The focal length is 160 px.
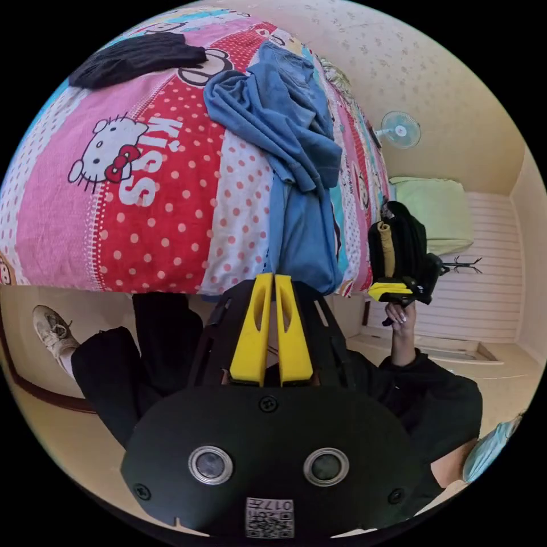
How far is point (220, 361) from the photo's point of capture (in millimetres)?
65

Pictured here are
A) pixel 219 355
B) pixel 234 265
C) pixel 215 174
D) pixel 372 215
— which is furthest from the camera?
pixel 372 215

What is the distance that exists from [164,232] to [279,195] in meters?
0.16

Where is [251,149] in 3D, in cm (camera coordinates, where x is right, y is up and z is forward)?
(-3.3, 18.2, 17.8)

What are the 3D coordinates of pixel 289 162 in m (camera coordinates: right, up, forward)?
(0.021, 0.171, 0.195)

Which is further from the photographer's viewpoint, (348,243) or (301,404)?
(348,243)

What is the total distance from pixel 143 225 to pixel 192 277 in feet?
0.25

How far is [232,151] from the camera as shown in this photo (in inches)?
6.32

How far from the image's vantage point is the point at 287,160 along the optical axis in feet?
0.64

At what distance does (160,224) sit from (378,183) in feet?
3.92

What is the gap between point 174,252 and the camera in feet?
0.46

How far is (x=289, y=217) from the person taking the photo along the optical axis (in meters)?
0.23

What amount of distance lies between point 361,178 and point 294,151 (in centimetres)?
58.6

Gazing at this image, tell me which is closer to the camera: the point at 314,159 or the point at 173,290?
the point at 173,290

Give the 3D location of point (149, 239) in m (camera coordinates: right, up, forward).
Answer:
(-0.118, 0.039, 0.121)

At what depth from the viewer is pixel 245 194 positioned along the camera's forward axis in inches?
7.02

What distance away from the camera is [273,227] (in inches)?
8.33

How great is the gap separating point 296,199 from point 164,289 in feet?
0.75

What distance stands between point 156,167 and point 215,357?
0.558ft

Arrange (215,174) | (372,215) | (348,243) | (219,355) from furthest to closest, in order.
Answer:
(372,215)
(348,243)
(215,174)
(219,355)

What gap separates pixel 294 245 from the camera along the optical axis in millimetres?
246

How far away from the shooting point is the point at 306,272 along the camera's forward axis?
27.1cm

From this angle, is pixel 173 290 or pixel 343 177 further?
pixel 343 177
